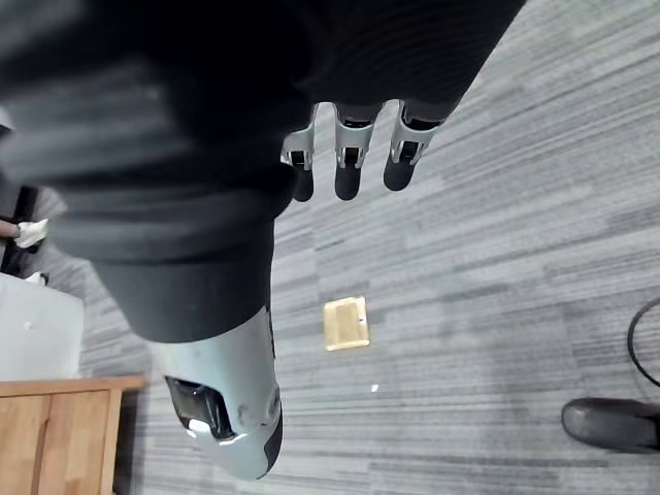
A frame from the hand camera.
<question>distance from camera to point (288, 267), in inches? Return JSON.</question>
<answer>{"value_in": 33.9}</answer>
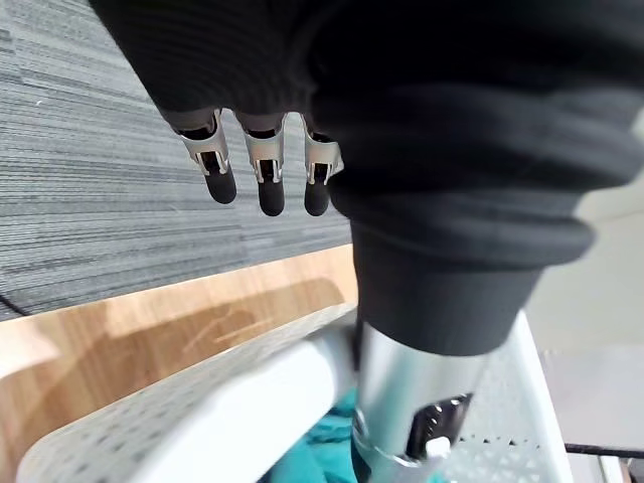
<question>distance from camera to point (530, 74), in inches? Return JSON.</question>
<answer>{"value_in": 1.8}</answer>
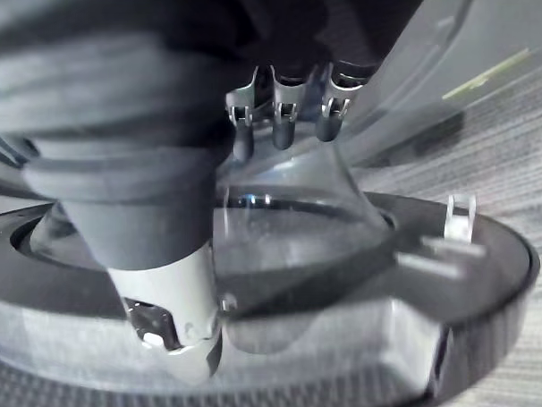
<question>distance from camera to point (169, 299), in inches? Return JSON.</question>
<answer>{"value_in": 2.5}</answer>
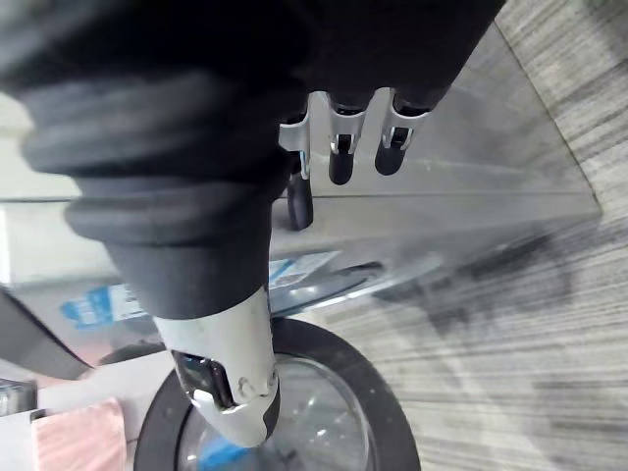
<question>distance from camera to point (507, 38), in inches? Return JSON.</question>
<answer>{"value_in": 20.9}</answer>
